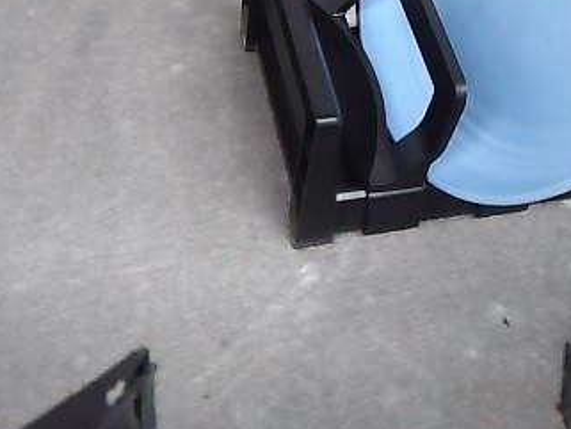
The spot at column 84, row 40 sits 0.378 meters from the camera.
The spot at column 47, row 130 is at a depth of 0.349 meters.
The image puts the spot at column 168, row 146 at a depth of 0.350 meters.
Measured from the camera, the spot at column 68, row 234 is 0.323 meters away.
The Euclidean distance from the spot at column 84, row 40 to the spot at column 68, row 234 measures 0.103 meters.
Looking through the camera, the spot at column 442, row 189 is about 0.319 meters away.
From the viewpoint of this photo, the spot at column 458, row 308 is 0.319 meters away.
